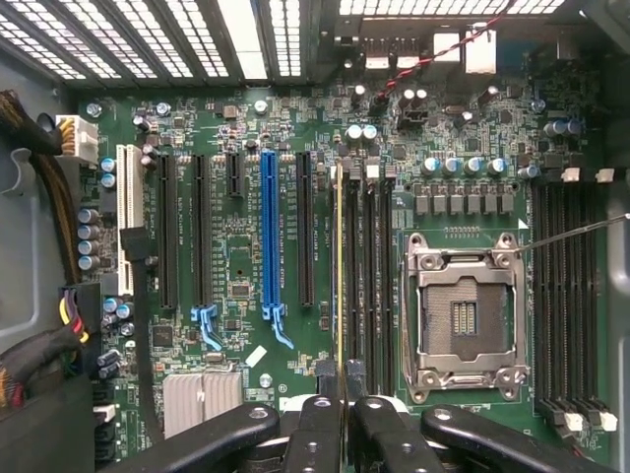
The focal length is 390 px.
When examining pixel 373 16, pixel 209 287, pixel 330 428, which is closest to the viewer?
pixel 330 428

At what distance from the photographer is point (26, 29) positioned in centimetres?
16.9

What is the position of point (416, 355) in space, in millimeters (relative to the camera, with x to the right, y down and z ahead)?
(62, 69, 234)

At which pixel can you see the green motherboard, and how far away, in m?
[246, 246], 0.236 m

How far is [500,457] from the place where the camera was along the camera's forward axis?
87 mm

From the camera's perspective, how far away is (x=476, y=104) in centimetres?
23.9

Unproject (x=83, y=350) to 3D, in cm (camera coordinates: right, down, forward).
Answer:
(-12.7, 6.0, 21.1)

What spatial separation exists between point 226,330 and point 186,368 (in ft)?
0.110

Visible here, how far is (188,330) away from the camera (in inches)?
9.25

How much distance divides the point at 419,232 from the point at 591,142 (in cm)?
12.3

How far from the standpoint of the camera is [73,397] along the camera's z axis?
19.5cm

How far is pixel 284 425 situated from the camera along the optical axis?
10.2 centimetres

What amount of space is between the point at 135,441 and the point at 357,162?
21.8 centimetres

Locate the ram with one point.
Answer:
[340, 276]

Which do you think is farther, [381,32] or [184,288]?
[184,288]

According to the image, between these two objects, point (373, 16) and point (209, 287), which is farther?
point (209, 287)

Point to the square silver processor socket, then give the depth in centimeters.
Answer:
(463, 316), 23.6 centimeters

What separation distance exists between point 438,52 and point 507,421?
219 mm

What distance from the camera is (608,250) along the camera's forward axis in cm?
24.1

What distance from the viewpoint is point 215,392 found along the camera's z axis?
22.6 centimetres
